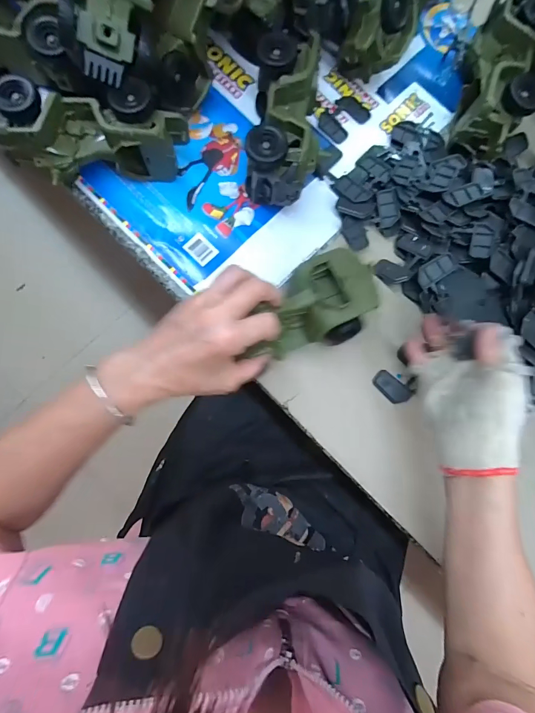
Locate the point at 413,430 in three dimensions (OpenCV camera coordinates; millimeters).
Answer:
(169, 85, 412)

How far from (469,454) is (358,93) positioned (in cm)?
46.5

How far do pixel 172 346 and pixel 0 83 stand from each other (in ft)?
1.06

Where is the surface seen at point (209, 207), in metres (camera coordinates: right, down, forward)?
(-0.071, -0.179, 0.429)

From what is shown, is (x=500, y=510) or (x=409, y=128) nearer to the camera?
(x=500, y=510)

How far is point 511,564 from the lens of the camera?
29.7cm

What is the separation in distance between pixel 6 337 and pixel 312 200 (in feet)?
6.14

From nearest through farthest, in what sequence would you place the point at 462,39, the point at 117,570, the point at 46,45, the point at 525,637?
the point at 117,570 < the point at 525,637 < the point at 46,45 < the point at 462,39

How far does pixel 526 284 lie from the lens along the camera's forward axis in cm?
38.4

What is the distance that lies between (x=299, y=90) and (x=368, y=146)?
11.5 cm

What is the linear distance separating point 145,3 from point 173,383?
36.8cm

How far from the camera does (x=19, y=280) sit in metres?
1.76

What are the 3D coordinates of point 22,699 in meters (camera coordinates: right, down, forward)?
(-0.109, 0.153, 0.159)

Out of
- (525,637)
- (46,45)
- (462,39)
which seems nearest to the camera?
(525,637)

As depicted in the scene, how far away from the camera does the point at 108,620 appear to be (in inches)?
7.70

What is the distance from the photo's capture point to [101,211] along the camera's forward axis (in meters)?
0.42

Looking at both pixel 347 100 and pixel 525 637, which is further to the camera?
pixel 347 100

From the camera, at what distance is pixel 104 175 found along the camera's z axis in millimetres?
426

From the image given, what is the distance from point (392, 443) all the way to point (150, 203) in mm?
412

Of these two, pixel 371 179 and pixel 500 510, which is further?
pixel 371 179

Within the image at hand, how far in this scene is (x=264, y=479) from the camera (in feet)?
1.57

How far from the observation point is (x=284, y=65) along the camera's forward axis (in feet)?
1.26

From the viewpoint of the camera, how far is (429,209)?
0.41 m
